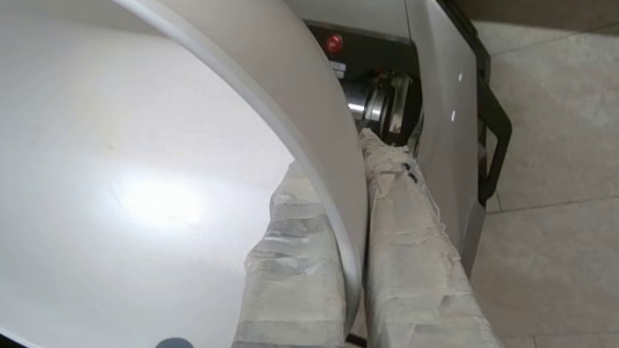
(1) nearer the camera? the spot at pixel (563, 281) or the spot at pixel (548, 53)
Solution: Pretty sure it's the spot at pixel (548, 53).
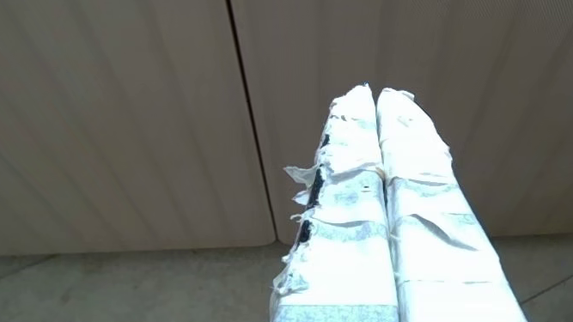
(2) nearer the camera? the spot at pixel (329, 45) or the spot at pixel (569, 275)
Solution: Pretty sure it's the spot at pixel (329, 45).
